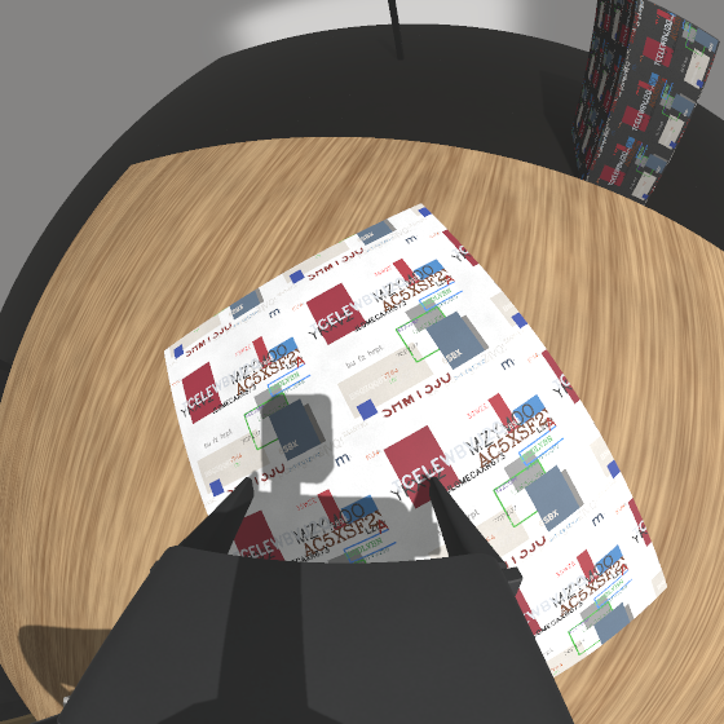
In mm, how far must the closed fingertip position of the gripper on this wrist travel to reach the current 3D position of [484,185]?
221

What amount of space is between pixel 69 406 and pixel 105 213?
0.949 feet

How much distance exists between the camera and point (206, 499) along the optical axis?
157 millimetres

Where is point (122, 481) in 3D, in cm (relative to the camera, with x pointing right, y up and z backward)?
(-17.1, -8.5, -17.1)

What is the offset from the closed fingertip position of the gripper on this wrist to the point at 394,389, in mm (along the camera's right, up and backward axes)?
(27, 43, -26)

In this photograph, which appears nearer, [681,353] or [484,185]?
[681,353]

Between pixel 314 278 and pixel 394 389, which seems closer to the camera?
pixel 394 389

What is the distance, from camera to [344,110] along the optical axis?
1447 mm

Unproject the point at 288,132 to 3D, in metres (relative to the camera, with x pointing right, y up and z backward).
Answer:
(-0.414, 1.299, -1.451)

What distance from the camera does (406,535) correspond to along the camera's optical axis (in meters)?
0.135

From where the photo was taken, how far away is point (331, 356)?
173mm

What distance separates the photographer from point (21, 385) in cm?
24.3

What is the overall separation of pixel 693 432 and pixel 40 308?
0.691m

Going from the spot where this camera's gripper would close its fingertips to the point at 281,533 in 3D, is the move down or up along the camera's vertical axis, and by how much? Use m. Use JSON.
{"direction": "down", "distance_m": 0.031}

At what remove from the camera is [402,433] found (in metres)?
0.152

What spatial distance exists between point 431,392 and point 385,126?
1.677 m

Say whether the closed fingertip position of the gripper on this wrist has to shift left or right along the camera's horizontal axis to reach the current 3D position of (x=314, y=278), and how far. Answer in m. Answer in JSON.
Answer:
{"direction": "left", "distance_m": 0.020}

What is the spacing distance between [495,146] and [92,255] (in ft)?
5.037

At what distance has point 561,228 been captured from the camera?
0.176m

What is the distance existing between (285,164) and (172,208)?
0.129 meters

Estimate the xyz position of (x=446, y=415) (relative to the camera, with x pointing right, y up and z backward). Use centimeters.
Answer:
(4.1, -2.6, -15.1)

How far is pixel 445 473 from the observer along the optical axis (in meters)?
0.142

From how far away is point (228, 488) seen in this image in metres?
0.158

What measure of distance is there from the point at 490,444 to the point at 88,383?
1.021 feet

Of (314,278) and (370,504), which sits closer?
(370,504)
